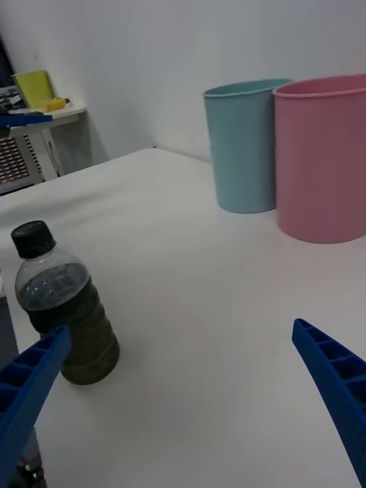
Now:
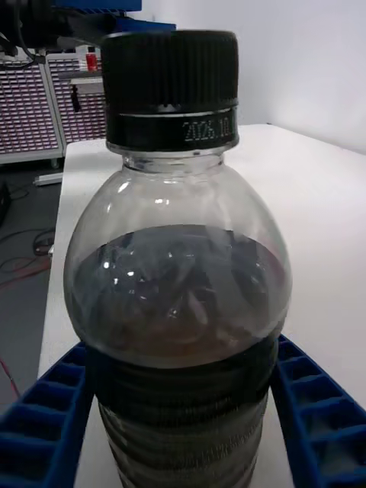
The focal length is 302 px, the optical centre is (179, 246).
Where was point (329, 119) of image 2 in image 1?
[190, 141]
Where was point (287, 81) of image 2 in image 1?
[156, 115]
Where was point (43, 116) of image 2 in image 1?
out of view
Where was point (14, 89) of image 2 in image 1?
out of view
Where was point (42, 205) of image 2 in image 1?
out of view
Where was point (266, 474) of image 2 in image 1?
[133, 354]
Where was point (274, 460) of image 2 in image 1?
[136, 348]
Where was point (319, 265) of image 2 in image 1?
[170, 255]
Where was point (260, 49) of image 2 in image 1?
[131, 90]
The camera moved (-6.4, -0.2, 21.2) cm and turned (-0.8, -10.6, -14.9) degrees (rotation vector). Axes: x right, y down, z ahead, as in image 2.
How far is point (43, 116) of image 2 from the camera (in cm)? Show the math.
Same point in image 1: out of view, so can't triangulate
Depth by eye ≈ 308.5 cm
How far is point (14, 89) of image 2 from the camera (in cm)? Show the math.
Same point in image 1: out of view, so can't triangulate
Depth by eye ≈ 289.8 cm
